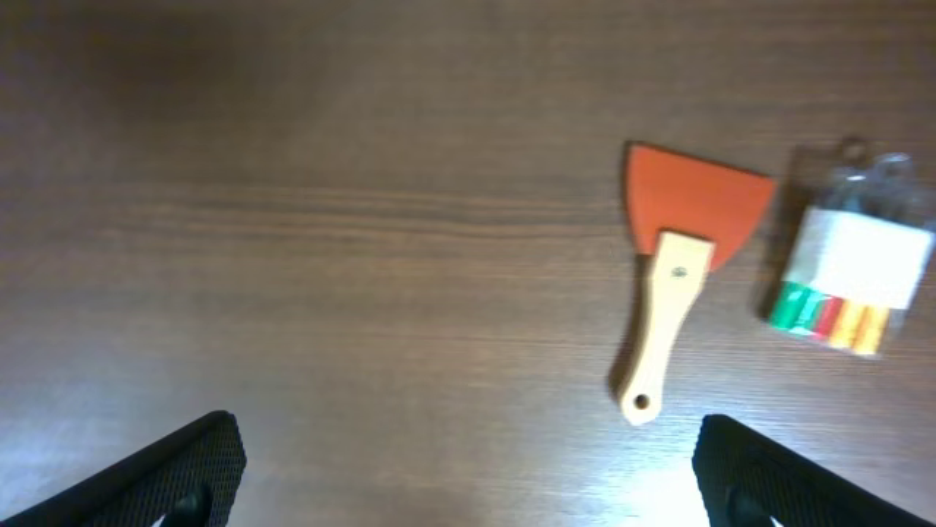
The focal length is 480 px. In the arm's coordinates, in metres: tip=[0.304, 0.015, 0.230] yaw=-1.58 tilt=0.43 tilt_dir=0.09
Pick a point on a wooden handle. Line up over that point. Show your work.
Wooden handle: at (677, 275)
Going straight down, the gripper lands at: (480, 312)
Gap right in the image ≈ 0.130 m
Gap up in the image ≈ 0.027 m
Image right, in the arm's axes = (cos(yaw), sin(yaw)) = (cos(-1.58), sin(-1.58)) = (-0.009, -1.000)
Image up, in the arm's axes = (-sin(yaw), cos(yaw)) = (1.000, -0.009)
Move = gap right × image right + gap up × image up = 0.130 × (-0.009, -1.000) + 0.027 × (1.000, -0.009) = (0.026, -0.130) m
Target = tip + move = (0.304, 0.015) + (0.026, -0.130) = (0.330, -0.115) m
Length of the move = √(0.026² + (-0.130)²) = 0.133 m
Lined up already (within 0.02 m)? 0.133 ≥ 0.02, so no
